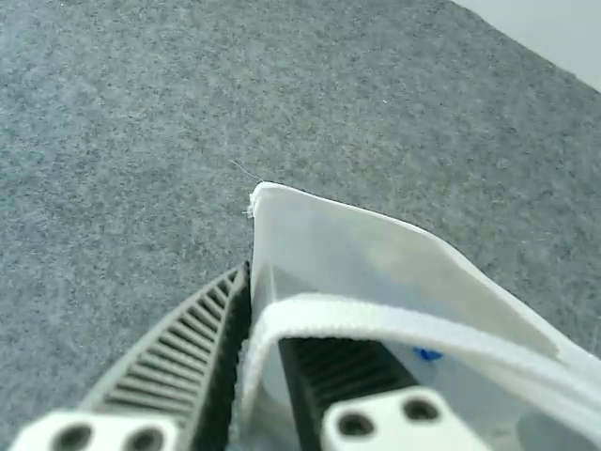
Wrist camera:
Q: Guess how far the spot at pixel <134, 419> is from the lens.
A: That's 7.4cm.
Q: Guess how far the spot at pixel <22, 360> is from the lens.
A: That's 23.9cm.
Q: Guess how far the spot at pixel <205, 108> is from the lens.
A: That's 31.4cm.
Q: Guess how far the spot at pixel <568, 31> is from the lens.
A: That's 37.3cm.
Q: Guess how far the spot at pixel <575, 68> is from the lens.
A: That's 36.5cm.
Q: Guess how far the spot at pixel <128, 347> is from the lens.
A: That's 24.7cm.
